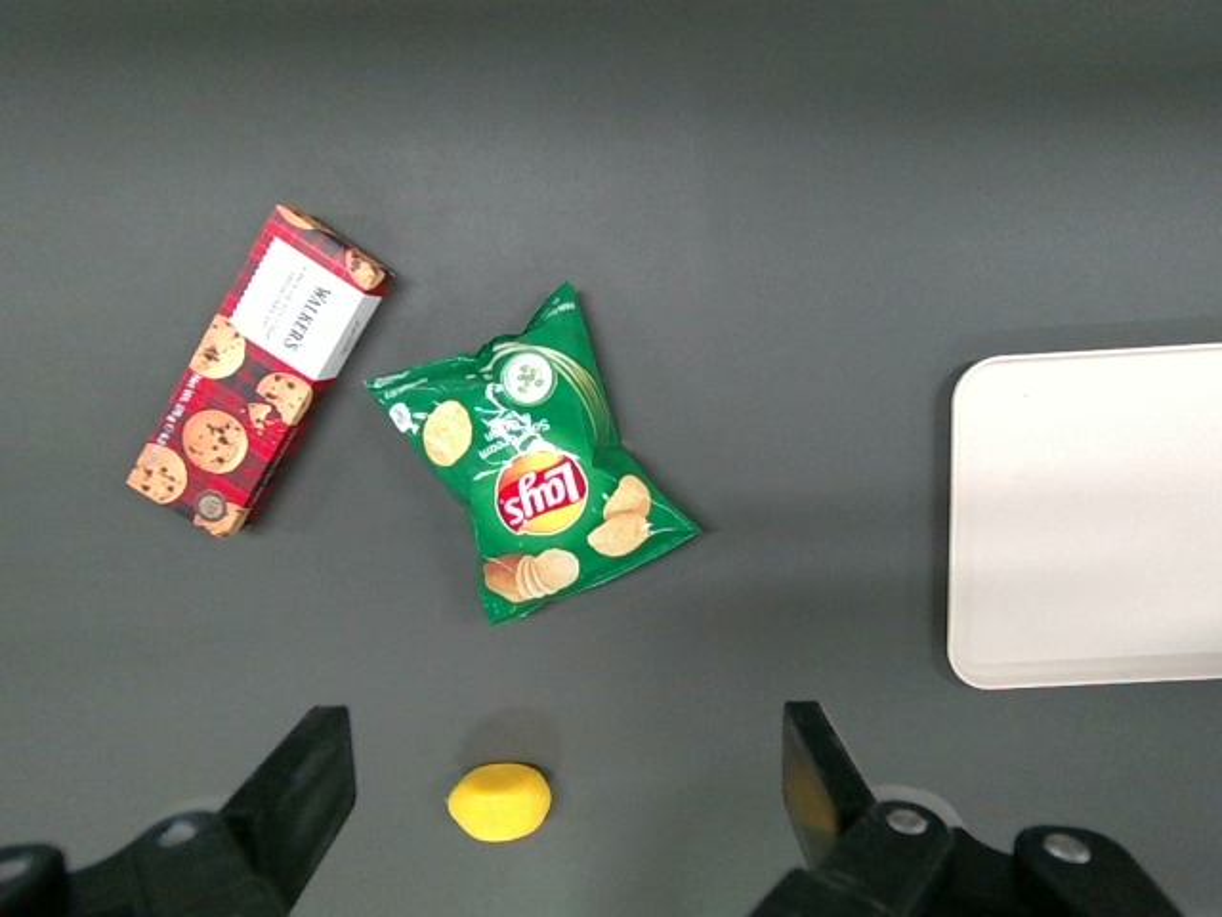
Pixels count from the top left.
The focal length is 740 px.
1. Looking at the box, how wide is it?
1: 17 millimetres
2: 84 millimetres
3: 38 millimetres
2
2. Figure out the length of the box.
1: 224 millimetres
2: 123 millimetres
1
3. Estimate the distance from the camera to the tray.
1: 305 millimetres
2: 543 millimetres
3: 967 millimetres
2
